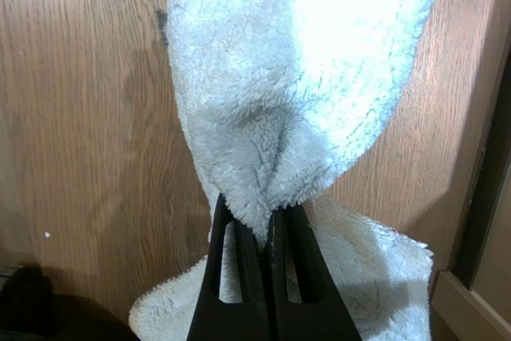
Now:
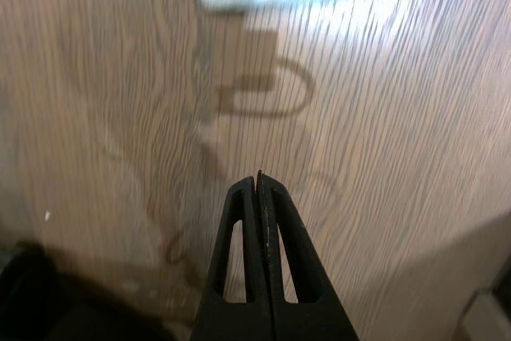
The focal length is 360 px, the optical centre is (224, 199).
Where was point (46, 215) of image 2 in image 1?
[46, 234]
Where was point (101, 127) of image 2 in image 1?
[101, 145]
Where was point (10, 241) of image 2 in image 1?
[11, 262]
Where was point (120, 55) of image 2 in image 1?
[118, 83]
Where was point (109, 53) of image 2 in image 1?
[109, 82]
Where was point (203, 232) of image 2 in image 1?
[191, 236]
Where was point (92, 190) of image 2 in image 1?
[91, 204]
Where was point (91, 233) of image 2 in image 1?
[88, 248]
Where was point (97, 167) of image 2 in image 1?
[96, 181]
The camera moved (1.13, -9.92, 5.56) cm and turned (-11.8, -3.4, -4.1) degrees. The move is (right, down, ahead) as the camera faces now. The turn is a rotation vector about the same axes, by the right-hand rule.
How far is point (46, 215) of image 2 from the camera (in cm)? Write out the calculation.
Same point in image 1: (46, 234)
Lens distortion: small
Without the rotation = (46, 234) rotated by (11.8, 3.4, 4.1) degrees = (72, 148)
Shift in y = 148 - 215 = -67 px
Pixels from centre = 148 - 199 = -51 px
Depth = (focal length * move down - pixels from centre * move ahead) / shift = (360 * (-9.92) - (-51) * 5.56) / (-67) = (-3571.2 - (-283.56)) / (-67) = -3287.64 / (-67) = 49.1 cm
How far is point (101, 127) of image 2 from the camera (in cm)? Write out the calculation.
Same point in image 1: (101, 145)
Lens distortion: small
Without the rotation = (101, 145) rotated by (11.8, 3.4, 4.1) degrees = (125, 59)
Shift in y = 59 - 127 = -68 px
Pixels from centre = 59 - 199 = -140 px
Depth = (focal length * move down - pixels from centre * move ahead) / shift = (360 * (-9.92) - (-140) * 5.56) / (-68) = (-3571.2 - (-778.4)) / (-68) = -2792.8 / (-68) = 41.1 cm
